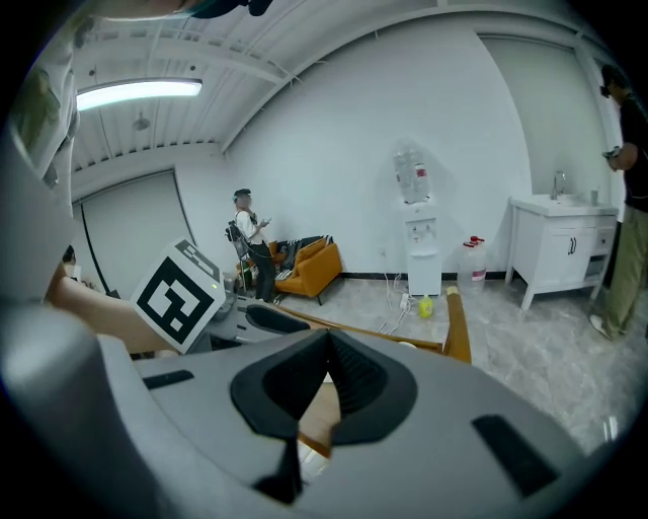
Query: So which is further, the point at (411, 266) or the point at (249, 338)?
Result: The point at (411, 266).
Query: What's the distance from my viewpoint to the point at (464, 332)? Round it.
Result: Approximately 17 cm.
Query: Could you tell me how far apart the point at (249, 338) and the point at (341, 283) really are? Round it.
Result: Approximately 188 cm.
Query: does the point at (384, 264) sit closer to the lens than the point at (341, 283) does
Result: Yep.
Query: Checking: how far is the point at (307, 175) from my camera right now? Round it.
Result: Approximately 175 cm.
